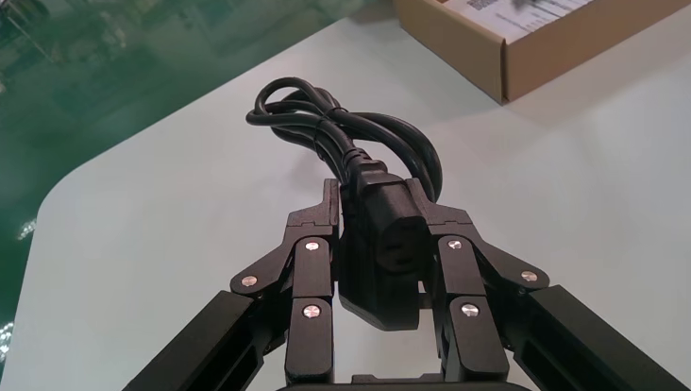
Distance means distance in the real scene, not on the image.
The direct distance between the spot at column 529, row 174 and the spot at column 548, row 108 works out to 64 millimetres.
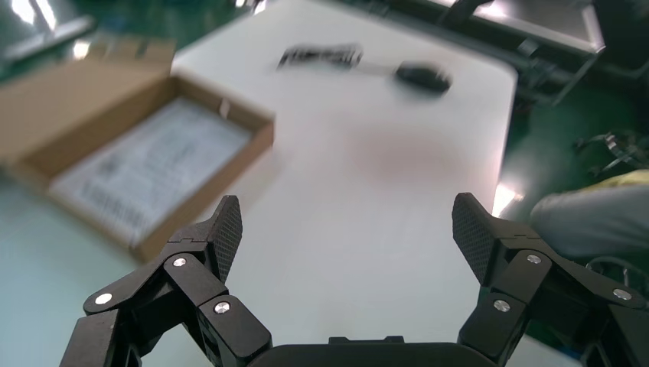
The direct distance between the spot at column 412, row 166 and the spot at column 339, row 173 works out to 116 millimetres.
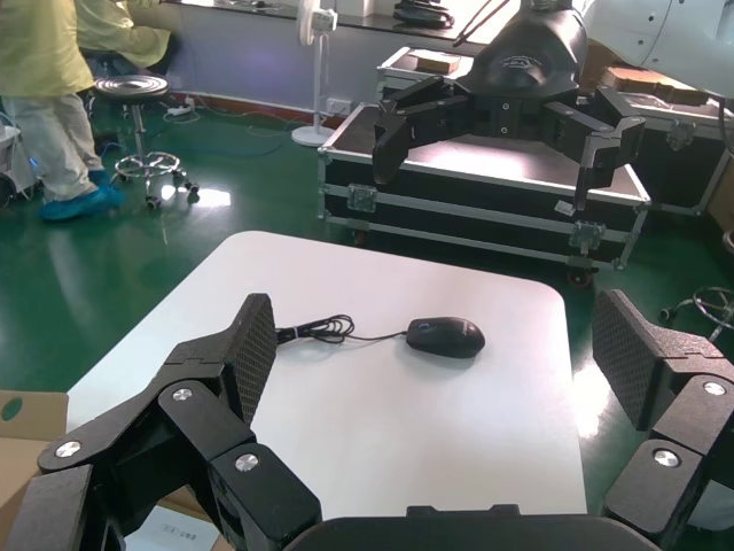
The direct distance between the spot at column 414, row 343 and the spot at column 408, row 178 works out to 1355 millimetres.
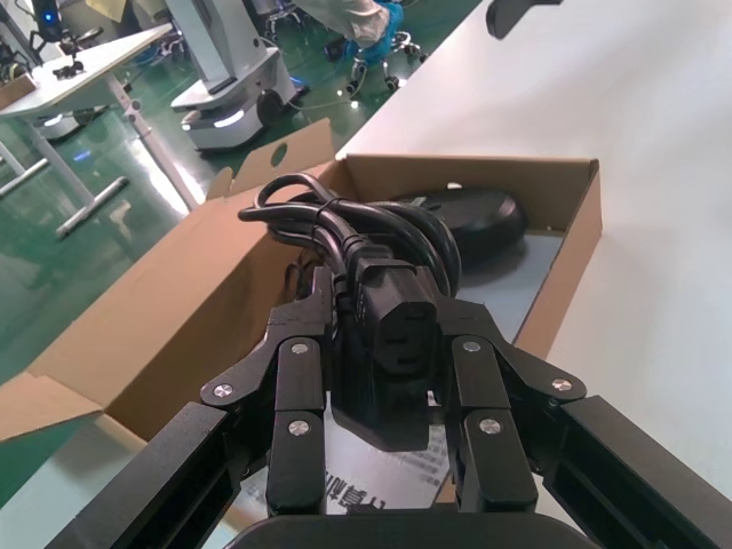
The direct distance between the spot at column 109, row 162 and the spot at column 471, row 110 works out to 3117 millimetres.
